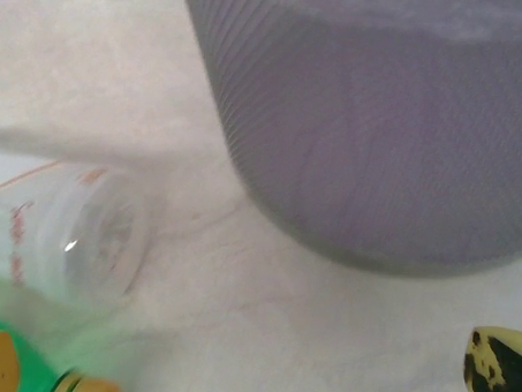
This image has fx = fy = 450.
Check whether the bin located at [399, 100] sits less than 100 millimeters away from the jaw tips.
Yes.
